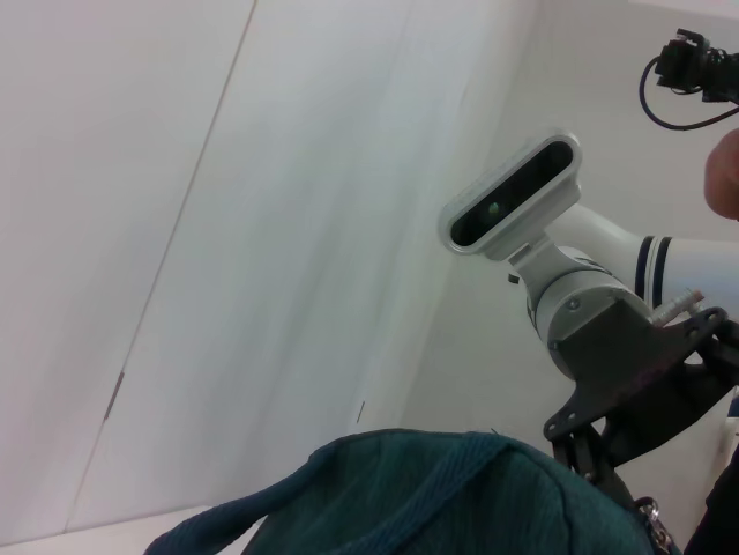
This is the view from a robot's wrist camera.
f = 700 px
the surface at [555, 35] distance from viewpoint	1736 mm
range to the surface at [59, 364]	550 mm
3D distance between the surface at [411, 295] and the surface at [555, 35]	784 mm
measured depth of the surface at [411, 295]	1455 mm
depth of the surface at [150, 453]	707 mm
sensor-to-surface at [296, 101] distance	771 mm
